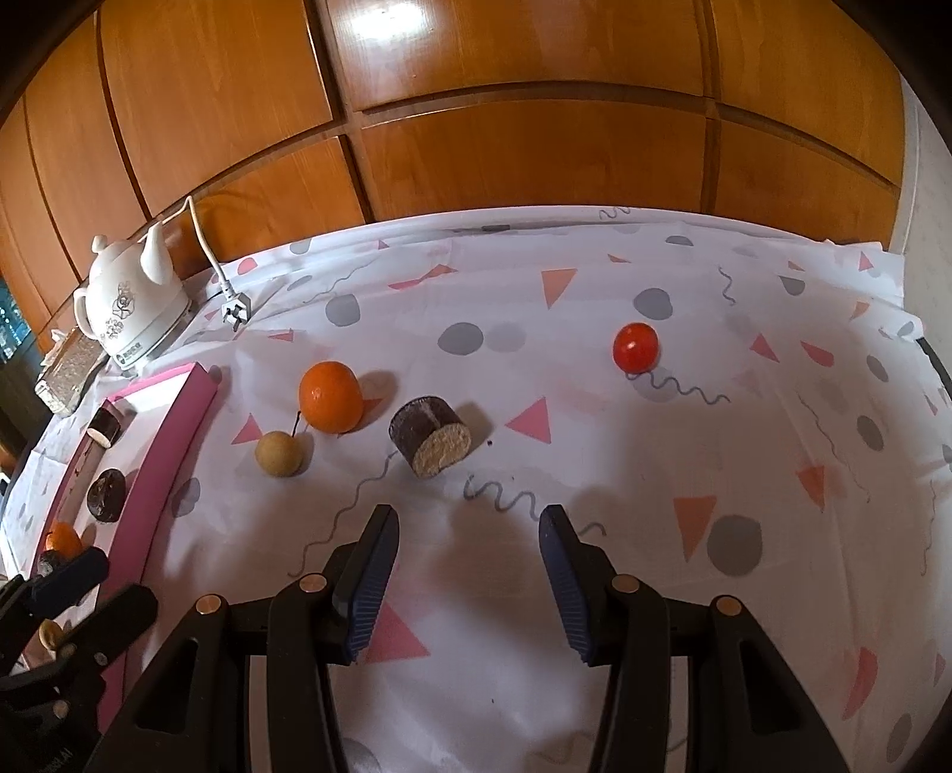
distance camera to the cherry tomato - 7.6 inches
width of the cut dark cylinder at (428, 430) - 1.2 inches
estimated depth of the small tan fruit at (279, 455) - 7.0 inches
